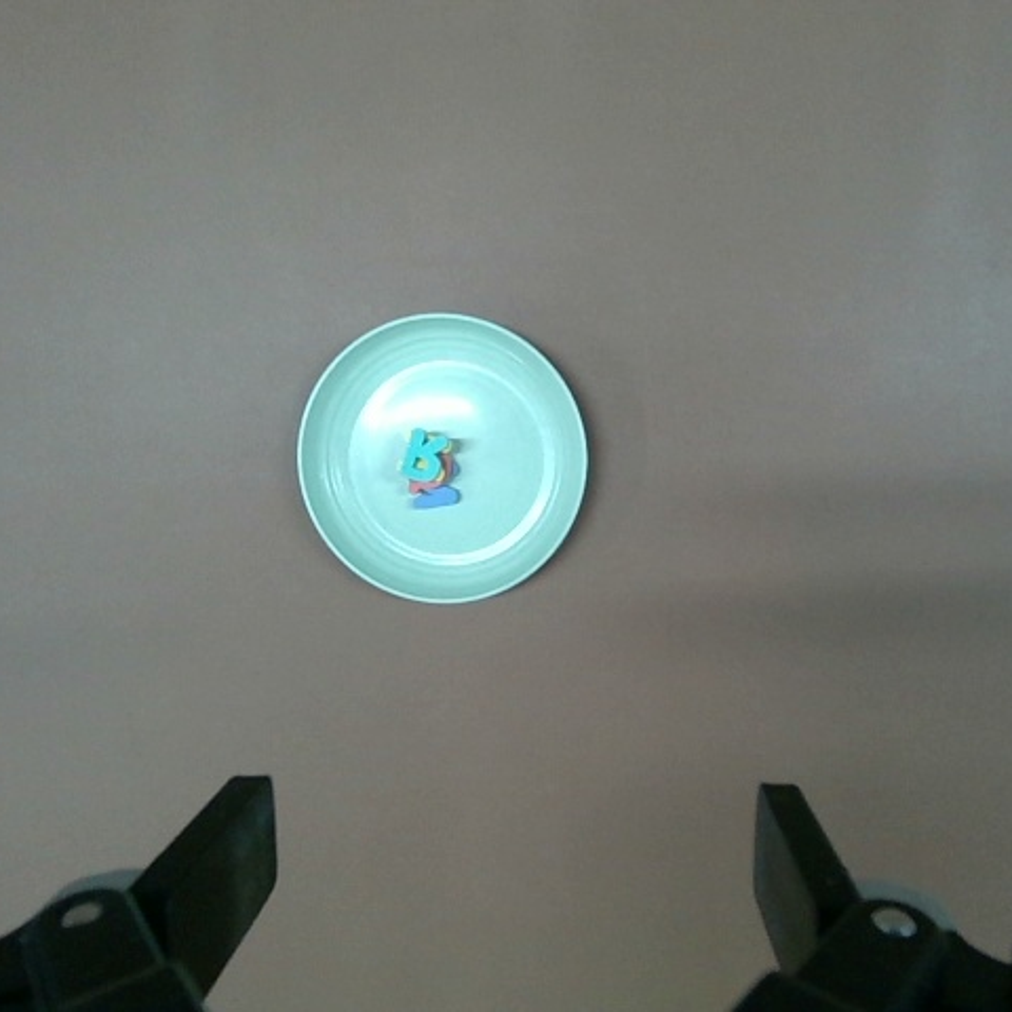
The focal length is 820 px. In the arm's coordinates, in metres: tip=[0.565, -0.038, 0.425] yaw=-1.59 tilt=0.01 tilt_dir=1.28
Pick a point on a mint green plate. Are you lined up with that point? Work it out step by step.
Mint green plate: pixel (448, 374)
Going straight down, the gripper lands at: (563, 550)
Offset right in the image ~ -0.077 m
Offset up in the image ~ 0.128 m
Image right, in the arm's axes = (cos(yaw), sin(yaw)) = (cos(-1.59), sin(-1.59)) = (-0.019, -1.000)
Image up, in the arm's axes = (-sin(yaw), cos(yaw)) = (1.000, -0.019)
Move = offset right * image right + offset up * image up = -0.077 * (-0.019, -1.000) + 0.128 * (1.000, -0.019) = (0.129, 0.075) m
New position = tip + move = (0.565, -0.038) + (0.129, 0.075) = (0.694, 0.037) m
Length of the move = sqrt(0.129**2 + 0.075**2) = 0.149 m
Lined up (within 0.02 m)? 0.149 >= 0.02, so no
